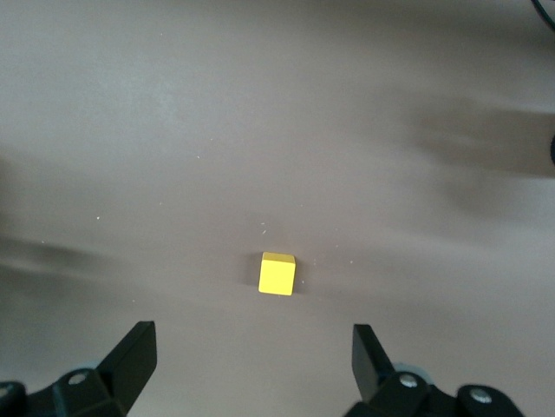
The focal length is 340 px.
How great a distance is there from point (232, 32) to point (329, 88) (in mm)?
168

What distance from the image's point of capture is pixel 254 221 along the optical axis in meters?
0.54

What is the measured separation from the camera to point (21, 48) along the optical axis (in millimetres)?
510

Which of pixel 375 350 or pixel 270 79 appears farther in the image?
pixel 270 79

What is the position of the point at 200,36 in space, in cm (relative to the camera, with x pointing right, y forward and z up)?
(-11.9, 50.2, 26.2)

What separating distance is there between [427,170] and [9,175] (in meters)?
0.67

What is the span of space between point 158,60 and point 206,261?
32.2cm

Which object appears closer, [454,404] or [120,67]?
[454,404]

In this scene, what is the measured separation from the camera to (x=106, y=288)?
1.827 ft

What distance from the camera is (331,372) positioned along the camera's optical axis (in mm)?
569

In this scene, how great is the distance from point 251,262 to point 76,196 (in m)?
0.30

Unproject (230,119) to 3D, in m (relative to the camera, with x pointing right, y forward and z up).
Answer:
(-0.076, 0.517, 0.139)

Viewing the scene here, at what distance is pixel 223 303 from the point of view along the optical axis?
0.56m

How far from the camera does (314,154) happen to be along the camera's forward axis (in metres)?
0.52

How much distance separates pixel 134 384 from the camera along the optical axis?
0.13m

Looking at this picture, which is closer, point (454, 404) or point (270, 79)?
point (454, 404)

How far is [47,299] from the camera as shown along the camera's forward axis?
562mm

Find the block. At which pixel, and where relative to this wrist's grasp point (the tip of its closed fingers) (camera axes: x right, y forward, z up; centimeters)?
(277, 274), offset (0.8, 33.5, -3.5)
